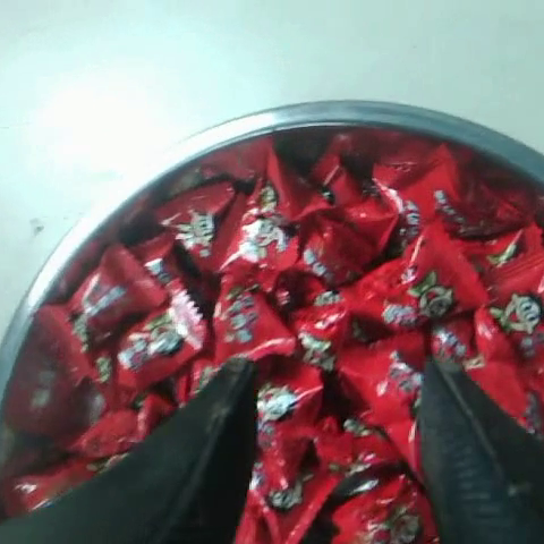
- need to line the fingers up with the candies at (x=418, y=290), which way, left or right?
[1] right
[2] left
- 1
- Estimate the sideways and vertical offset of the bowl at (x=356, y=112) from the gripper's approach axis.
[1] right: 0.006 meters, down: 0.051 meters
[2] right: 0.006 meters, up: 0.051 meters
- 2
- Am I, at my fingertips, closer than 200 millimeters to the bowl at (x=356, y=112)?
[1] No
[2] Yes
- 2
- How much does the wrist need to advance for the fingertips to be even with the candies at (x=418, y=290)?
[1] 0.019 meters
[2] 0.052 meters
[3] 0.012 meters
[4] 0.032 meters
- 2
